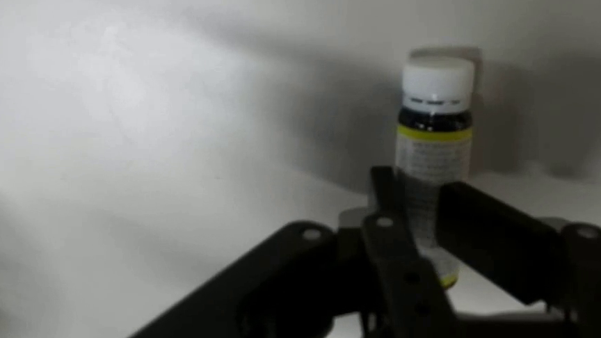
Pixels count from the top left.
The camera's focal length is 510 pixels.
For this image, determine the depth of the spot at pixel (593, 109).
Options: 0.04 m | 0.09 m | 0.34 m | 0.17 m
0.17 m
Estimate the camera's range to the spot at pixel (297, 71).
Options: 0.34 m | 0.17 m | 0.08 m
0.17 m
I want to know how far the white label seen at (433, 158) is from the camera.
Options: 0.04 m | 0.16 m | 0.08 m
0.16 m
What's the camera's distance to the spot at pixel (535, 126)?
Options: 0.62 m | 0.33 m | 0.17 m | 1.16 m
0.17 m
Which has the larger distance to the camera, the spot at pixel (361, 69) or the spot at pixel (83, 292)?
Options: the spot at pixel (361, 69) | the spot at pixel (83, 292)
the spot at pixel (83, 292)
